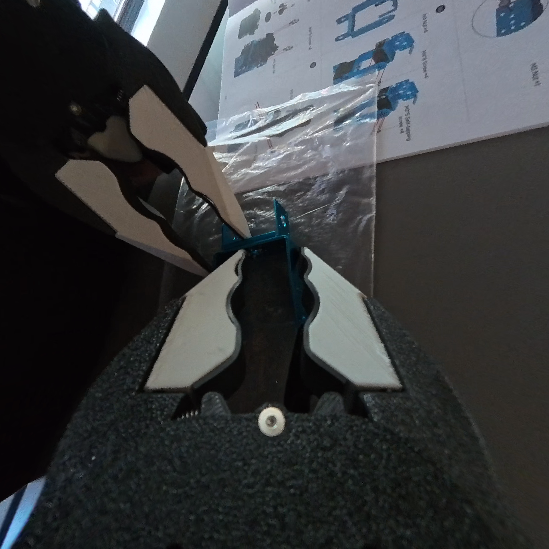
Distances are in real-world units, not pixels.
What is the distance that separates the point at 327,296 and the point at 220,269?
0.05m

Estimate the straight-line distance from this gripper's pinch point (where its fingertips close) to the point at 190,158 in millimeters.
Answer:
73

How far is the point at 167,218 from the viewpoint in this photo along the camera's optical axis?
228 mm

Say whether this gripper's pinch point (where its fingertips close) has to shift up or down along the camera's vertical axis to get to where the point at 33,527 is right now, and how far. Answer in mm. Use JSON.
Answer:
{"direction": "down", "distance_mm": 60}

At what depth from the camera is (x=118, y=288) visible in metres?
0.23

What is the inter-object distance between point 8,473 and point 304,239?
312mm

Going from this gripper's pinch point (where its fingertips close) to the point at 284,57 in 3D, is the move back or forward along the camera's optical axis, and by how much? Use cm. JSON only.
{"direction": "forward", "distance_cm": 5.0}

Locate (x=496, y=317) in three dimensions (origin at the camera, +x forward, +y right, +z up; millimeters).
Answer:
(111, 107, -21)

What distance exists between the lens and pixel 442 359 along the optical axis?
11.7 cm

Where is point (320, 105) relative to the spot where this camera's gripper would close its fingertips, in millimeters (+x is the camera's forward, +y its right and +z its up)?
(25, 36, 116)

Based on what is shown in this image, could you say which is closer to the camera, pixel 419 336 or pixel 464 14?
pixel 419 336

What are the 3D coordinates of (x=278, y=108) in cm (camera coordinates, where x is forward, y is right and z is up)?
(19.5, 0.4, 14.0)

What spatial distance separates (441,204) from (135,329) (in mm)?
256

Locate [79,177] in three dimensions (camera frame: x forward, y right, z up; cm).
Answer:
(12.6, -10.7, 5.3)

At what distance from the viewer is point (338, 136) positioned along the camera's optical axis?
0.542 feet

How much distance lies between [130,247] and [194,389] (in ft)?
0.74

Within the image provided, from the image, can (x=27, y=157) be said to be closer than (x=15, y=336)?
Yes

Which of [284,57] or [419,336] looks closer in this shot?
[419,336]

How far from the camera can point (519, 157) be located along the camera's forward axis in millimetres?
120

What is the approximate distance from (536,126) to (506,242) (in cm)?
6.4

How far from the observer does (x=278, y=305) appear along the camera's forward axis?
0.16 metres

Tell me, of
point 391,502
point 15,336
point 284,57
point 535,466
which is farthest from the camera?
point 284,57

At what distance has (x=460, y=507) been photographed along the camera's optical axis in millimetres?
40

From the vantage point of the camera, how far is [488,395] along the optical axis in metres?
0.11

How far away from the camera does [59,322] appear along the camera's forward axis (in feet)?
0.63

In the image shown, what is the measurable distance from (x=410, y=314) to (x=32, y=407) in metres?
0.30

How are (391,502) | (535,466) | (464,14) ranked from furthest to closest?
(464,14) → (535,466) → (391,502)
